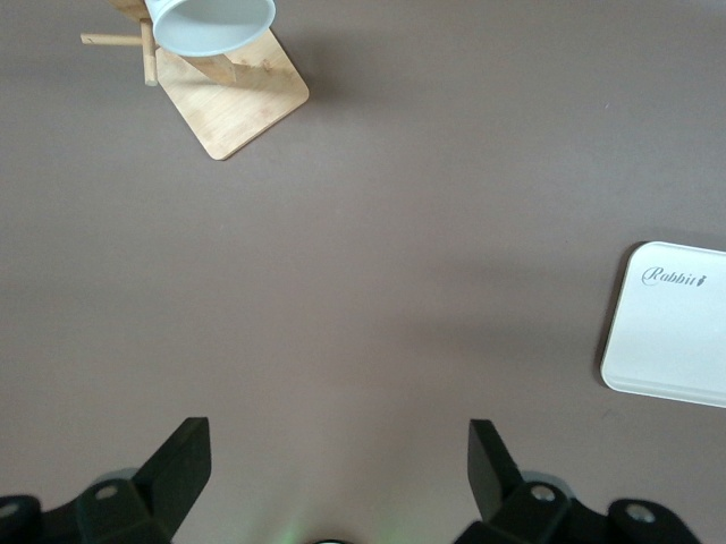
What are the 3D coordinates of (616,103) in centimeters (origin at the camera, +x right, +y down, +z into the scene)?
(33.0, -22.9, 57.5)

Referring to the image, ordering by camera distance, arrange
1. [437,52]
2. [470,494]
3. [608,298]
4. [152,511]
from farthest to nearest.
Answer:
[470,494] > [608,298] > [437,52] > [152,511]

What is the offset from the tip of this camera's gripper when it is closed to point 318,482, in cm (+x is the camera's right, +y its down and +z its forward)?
(-6.5, 25.9, 51.9)

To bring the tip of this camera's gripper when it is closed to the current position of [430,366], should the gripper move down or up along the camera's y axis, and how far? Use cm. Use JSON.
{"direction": "down", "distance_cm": 7.0}

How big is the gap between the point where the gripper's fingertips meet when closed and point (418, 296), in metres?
0.472

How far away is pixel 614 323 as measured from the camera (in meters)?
0.619

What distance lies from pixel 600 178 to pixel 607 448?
1.320ft

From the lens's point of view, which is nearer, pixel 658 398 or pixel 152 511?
pixel 152 511

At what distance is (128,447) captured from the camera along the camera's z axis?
682 millimetres

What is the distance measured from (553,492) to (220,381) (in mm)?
624

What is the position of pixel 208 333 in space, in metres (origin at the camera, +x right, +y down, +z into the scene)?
(-0.233, 0.084, 0.646)

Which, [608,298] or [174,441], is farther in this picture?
[608,298]

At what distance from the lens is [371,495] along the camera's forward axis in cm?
68.6

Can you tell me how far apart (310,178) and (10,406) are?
23.01 inches

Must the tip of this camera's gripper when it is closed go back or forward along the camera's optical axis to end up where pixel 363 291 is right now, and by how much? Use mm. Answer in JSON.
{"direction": "forward", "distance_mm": 465}

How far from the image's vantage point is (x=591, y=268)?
61.4 cm

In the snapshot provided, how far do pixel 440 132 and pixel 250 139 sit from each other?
0.256m

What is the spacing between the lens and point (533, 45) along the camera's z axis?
566mm

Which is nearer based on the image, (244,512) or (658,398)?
(658,398)

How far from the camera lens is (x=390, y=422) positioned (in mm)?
663

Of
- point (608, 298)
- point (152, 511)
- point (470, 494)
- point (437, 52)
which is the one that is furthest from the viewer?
point (470, 494)

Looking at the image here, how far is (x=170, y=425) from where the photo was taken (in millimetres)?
674

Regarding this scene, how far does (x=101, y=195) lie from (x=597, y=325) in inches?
28.71

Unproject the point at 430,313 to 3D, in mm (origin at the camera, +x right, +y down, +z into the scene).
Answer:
(92, 53, 632)

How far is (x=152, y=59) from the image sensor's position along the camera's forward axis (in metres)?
0.369

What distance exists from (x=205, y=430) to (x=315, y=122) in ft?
1.681

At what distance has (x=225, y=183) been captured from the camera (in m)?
0.608
